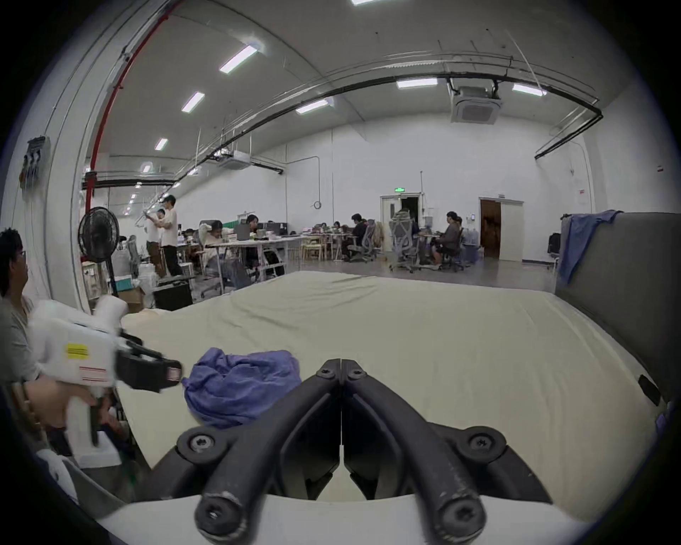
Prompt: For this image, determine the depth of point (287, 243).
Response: 2.05 metres

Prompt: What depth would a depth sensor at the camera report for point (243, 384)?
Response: 0.33 metres

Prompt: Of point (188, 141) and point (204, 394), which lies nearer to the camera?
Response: point (204, 394)

